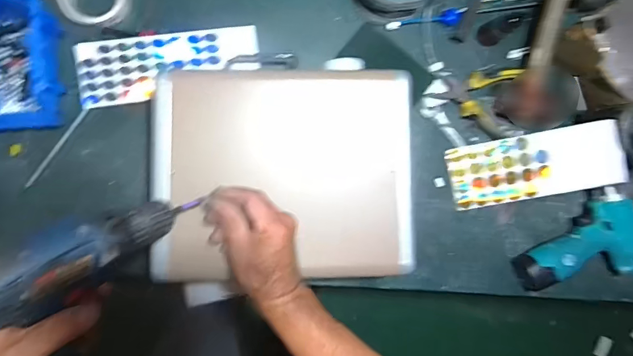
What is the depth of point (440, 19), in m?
0.67
